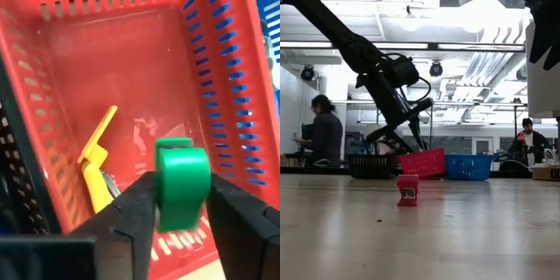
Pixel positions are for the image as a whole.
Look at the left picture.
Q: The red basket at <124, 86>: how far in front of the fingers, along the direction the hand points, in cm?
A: 6.5 cm
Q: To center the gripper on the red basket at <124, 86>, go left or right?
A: left
